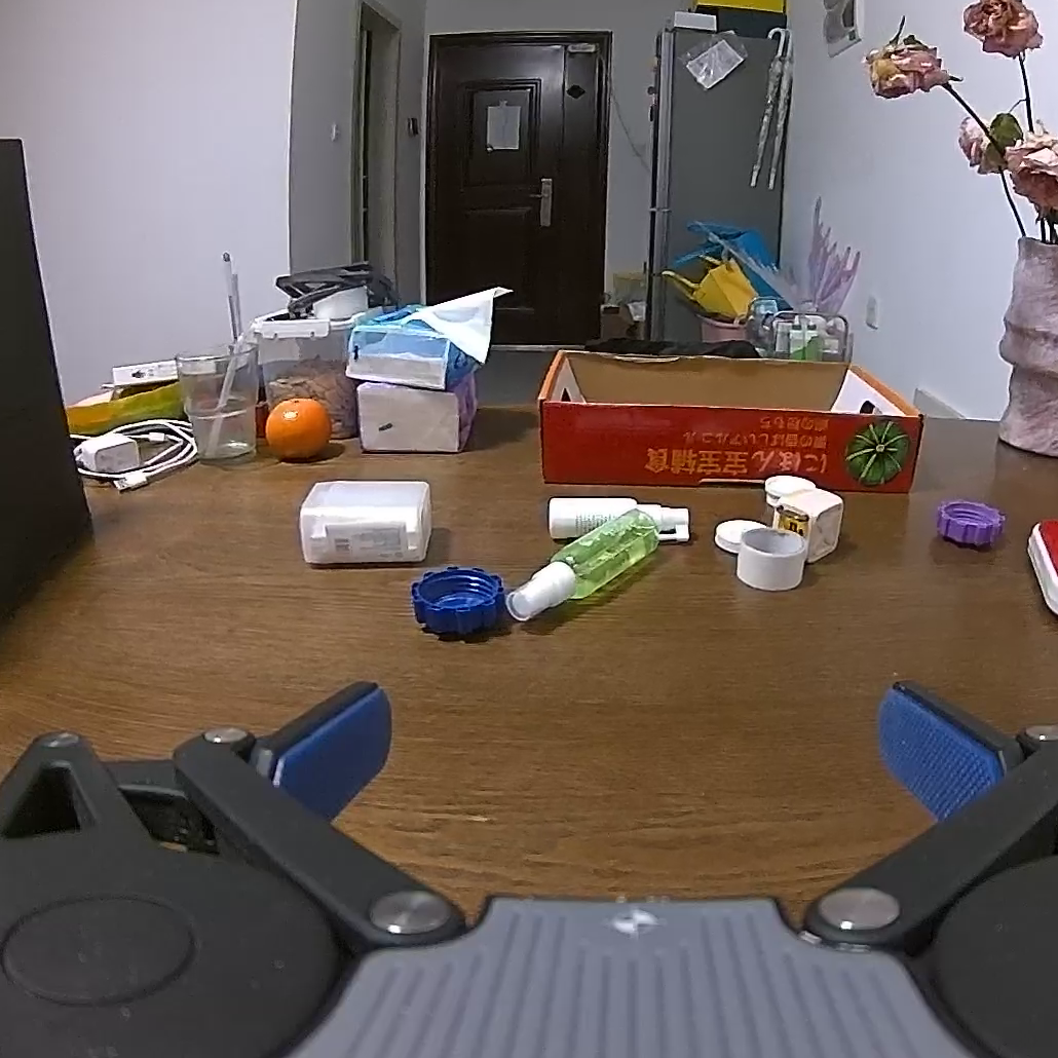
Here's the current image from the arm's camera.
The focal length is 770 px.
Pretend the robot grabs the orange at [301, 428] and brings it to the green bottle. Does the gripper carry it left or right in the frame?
right
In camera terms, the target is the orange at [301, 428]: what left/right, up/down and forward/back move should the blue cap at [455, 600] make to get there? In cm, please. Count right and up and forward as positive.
-21.3, 12.4, 24.8
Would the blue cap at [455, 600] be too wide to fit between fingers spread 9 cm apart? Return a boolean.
False
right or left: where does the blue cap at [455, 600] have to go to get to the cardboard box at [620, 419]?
right
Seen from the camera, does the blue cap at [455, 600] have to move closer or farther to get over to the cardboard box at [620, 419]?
farther
